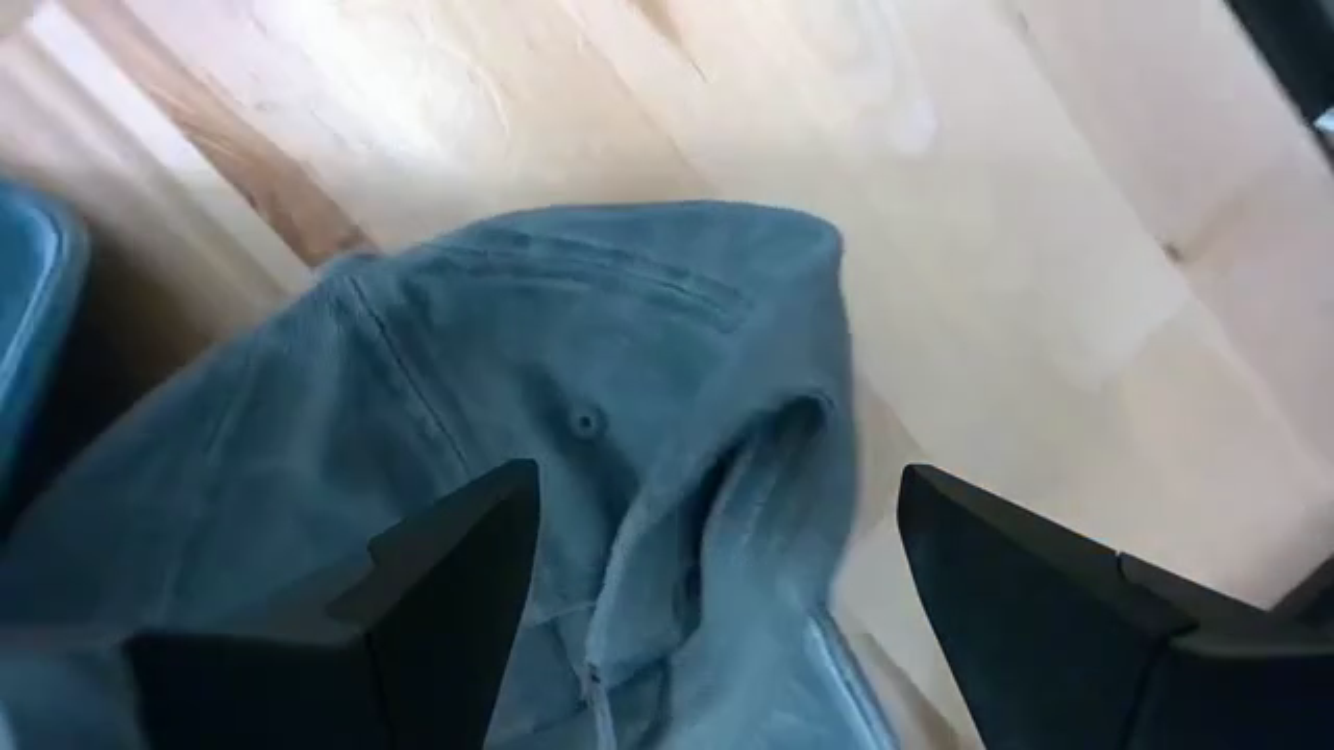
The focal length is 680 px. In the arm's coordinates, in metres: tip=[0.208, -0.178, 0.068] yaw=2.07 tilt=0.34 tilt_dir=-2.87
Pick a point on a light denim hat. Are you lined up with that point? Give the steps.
Light denim hat: pixel (607, 396)
Spot straight below the gripper: (700, 460)
Gap right in the image ≈ -0.021 m
Gap up in the image ≈ 0.014 m
Image right, in the arm's axes = (cos(yaw), sin(yaw)) = (cos(2.07), sin(2.07)) = (-0.479, 0.878)
Image up, in the arm's axes = (-sin(yaw), cos(yaw)) = (-0.878, -0.479)
Move = gap right × image right + gap up × image up = -0.021 × (-0.479, 0.878) + 0.014 × (-0.878, -0.479) = (-0.002, -0.025) m
Target = tip + move = (0.208, -0.178) + (-0.002, -0.025) = (0.206, -0.203) m
Distance to move = √((-0.002)² + (-0.025)²) = 0.025 m
Lined up (within 0.02 m)? 0.025 ≥ 0.02, so no
